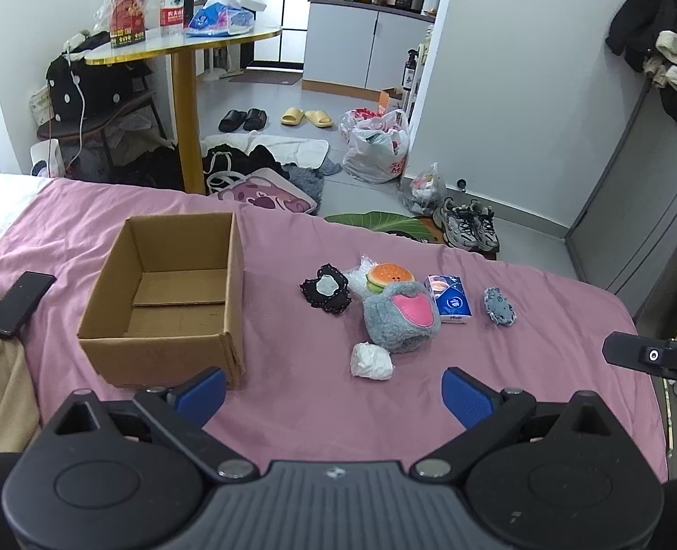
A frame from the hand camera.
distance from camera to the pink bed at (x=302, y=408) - 33.5 centimetres
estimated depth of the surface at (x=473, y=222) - 126.7 centimetres
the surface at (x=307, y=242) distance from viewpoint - 50.3 centimetres
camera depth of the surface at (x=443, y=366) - 39.3 centimetres
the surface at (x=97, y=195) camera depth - 52.8 centimetres
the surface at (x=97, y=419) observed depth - 6.6 centimetres
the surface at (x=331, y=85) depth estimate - 228.0 centimetres
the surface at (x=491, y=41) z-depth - 93.1 centimetres
